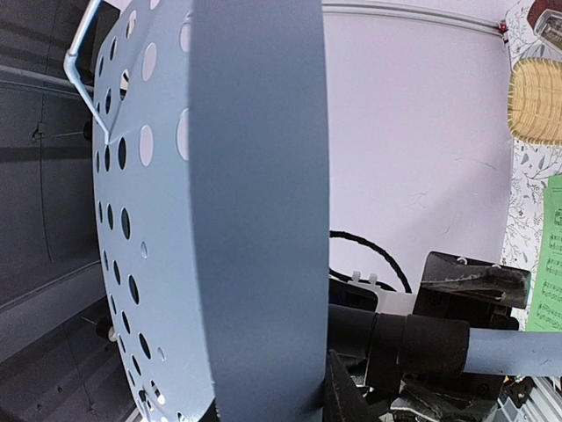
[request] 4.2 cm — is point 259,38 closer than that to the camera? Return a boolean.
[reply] False
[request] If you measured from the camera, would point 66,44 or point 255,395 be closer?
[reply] It's point 255,395.
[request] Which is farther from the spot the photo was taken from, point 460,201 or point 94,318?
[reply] That would be point 94,318.
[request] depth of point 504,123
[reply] About 58.2 cm from the camera.
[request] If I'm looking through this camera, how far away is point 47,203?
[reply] The camera is 217.0 cm from point 47,203.
